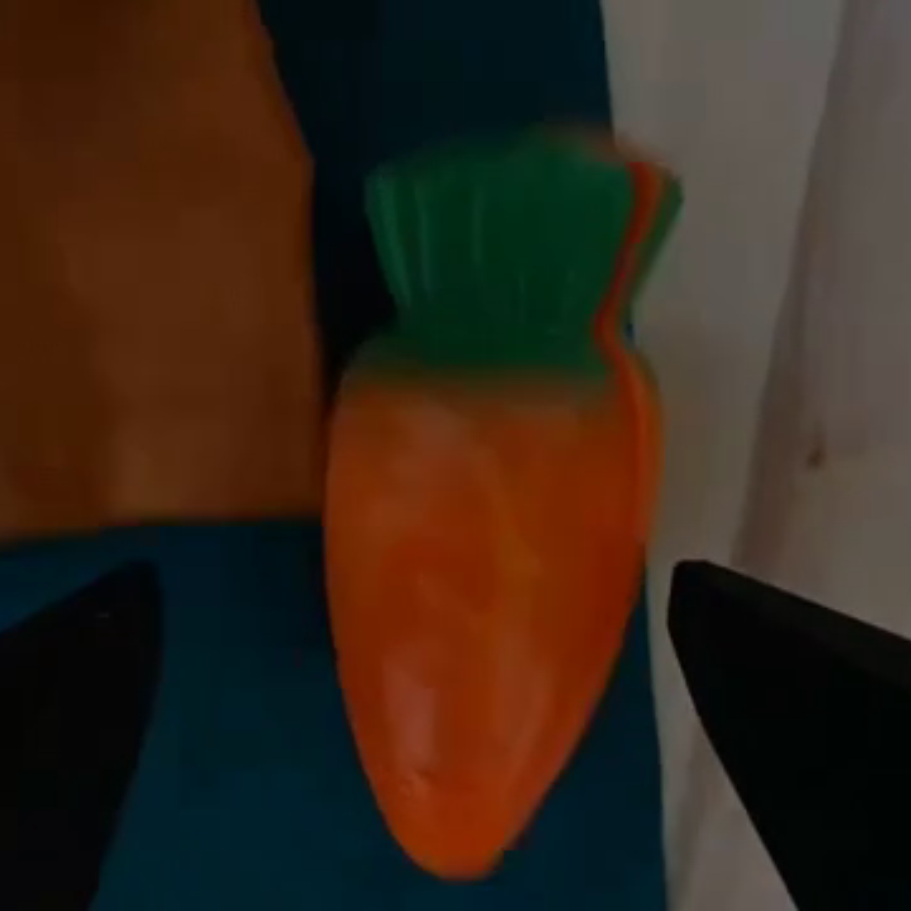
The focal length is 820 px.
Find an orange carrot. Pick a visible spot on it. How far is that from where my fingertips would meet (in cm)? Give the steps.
Where the fingertips would meet: pixel (423, 607), depth: about 11.0 cm
Orange carrot: pixel (489, 608), depth: about 9.0 cm
Ahead = object depth - fingertip depth = 9.0 - 11.0 = -2.0 cm
Right of the fingertips: about 0.5 cm
Down from the fingertips: about -0.3 cm
Straight-line distance = sqrt(ahead^2 + right^2 + down^2) = sqrt((-2.0)^2 + 0.5^2 + (-0.3)^2) = 2.1 cm
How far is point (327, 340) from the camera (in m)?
0.11
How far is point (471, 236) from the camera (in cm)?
8.6
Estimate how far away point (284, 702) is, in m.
0.13
